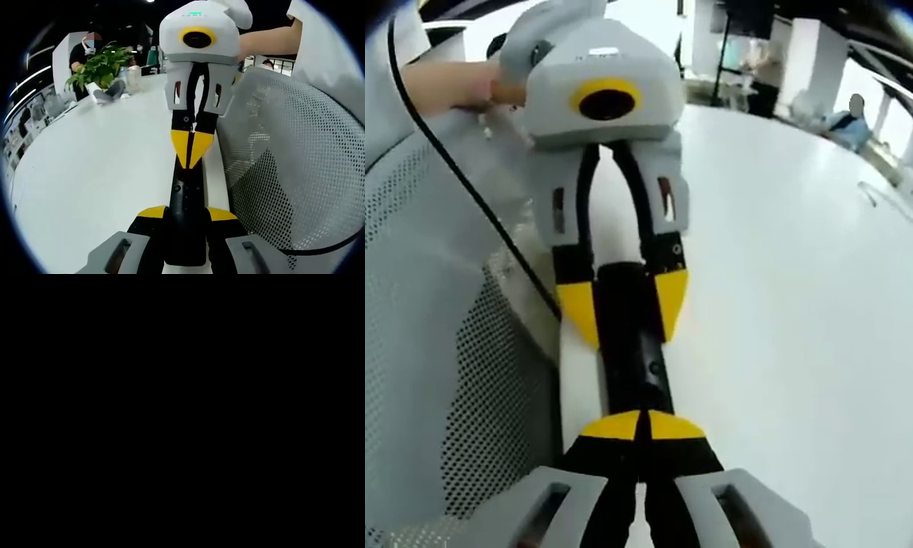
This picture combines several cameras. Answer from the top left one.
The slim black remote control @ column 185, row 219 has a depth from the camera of 0.10 meters.
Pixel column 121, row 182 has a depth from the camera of 0.15 meters.
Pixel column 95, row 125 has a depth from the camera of 0.28 meters.
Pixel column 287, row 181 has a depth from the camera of 0.11 meters.
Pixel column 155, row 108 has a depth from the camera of 0.34 meters.
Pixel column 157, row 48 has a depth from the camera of 1.18 meters.
